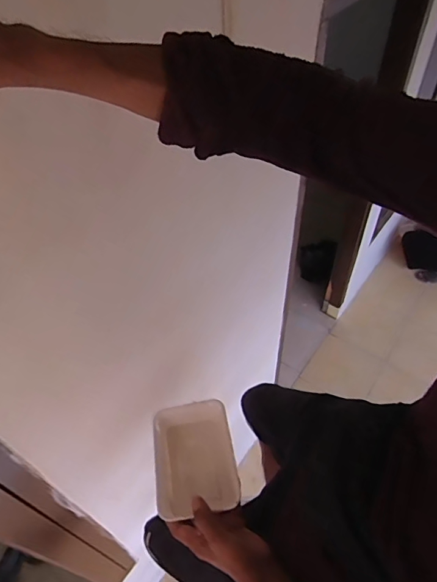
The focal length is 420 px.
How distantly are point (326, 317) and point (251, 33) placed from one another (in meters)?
1.950

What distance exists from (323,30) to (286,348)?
1952mm

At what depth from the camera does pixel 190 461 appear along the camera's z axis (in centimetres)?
64.9

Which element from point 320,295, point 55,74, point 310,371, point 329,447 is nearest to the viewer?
point 55,74

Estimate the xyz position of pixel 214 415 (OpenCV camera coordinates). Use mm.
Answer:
(-6, 199, 669)

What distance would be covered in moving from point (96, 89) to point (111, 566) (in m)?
1.532

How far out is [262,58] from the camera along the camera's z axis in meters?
0.328

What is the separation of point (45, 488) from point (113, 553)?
645 millimetres

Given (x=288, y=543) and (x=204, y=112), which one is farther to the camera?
(x=288, y=543)

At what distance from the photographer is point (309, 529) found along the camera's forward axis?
46.0 cm

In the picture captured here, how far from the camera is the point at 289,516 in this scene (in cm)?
47.7

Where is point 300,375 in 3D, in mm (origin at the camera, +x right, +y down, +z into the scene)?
(501, 516, 2565)

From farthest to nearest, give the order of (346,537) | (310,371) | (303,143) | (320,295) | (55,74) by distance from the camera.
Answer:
(320,295), (310,371), (346,537), (303,143), (55,74)

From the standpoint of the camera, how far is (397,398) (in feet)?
8.496

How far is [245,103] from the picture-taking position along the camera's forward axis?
0.322 metres

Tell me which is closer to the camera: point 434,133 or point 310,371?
point 434,133

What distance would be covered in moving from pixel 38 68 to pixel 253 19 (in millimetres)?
1103

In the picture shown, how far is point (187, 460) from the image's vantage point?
65.1cm

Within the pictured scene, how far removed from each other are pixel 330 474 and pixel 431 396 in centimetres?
15.2

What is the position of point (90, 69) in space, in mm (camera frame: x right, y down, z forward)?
(-91, -157, 298)

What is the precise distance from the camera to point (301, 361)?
8.521 ft

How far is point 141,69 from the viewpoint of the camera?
30.6 centimetres

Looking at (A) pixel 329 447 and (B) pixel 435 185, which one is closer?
(B) pixel 435 185
